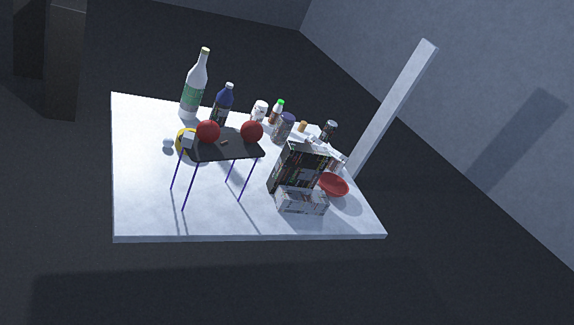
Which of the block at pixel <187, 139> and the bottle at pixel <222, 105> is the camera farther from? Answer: the bottle
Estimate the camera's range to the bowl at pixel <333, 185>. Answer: 1.60 meters
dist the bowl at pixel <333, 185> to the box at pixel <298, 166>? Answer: 0.31 meters
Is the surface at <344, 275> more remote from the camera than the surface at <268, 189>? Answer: yep
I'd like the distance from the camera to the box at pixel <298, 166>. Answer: 1.35 meters
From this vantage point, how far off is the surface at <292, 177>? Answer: 1.37 meters
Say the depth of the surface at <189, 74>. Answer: 1.46 meters
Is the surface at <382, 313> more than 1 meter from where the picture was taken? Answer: yep
